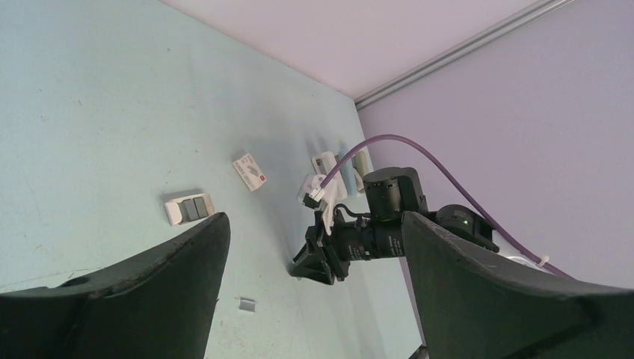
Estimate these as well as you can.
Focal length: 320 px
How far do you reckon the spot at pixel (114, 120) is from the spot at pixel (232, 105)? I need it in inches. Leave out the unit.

7.9

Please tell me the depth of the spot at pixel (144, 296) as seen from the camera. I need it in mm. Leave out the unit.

77

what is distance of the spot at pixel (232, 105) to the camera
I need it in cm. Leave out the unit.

54.6

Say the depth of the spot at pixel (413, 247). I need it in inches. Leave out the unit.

5.2

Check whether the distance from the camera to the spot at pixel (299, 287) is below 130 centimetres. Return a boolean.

True

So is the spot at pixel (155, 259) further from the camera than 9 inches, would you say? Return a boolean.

False

